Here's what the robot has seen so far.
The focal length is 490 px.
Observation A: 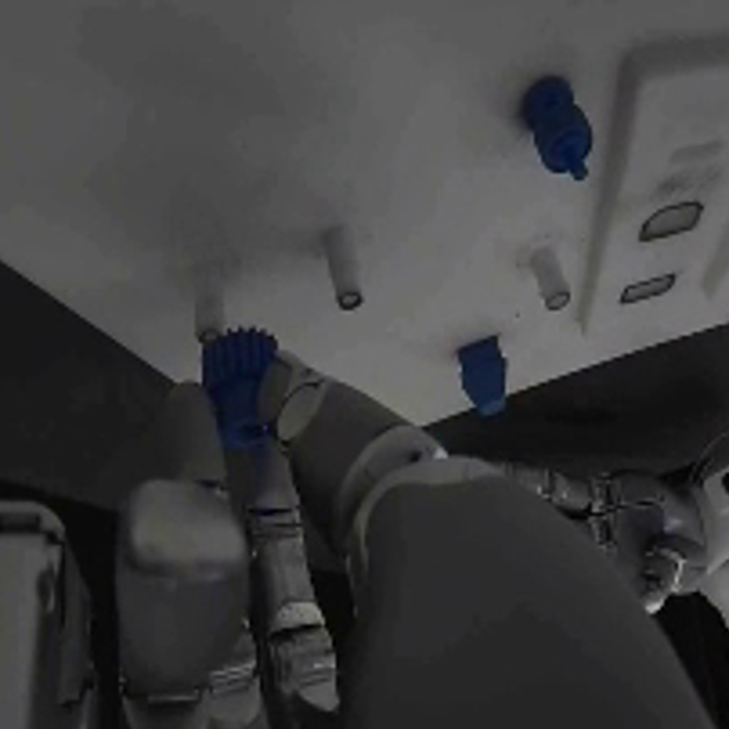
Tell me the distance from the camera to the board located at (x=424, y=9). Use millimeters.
I'd estimate 99 mm.
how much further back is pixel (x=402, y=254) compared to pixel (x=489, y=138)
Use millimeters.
31 mm behind.
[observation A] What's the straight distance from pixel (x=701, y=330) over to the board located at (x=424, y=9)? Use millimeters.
About 234 mm.
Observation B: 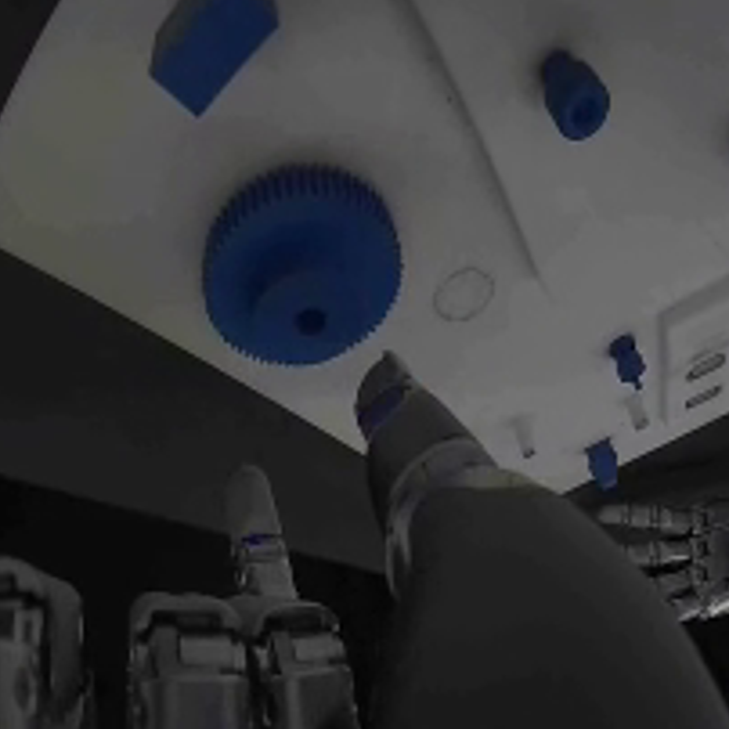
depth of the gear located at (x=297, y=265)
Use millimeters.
Estimated at 134 mm.
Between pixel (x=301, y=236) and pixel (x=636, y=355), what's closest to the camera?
Pixel (x=301, y=236) is closer.
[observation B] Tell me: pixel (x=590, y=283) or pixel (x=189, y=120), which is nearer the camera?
It looks like pixel (x=189, y=120) is nearer.
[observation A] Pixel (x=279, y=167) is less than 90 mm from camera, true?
No
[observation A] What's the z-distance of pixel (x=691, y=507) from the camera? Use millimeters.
Close to 298 mm.
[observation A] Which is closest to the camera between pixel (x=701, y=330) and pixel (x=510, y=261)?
It looks like pixel (x=510, y=261) is nearer.
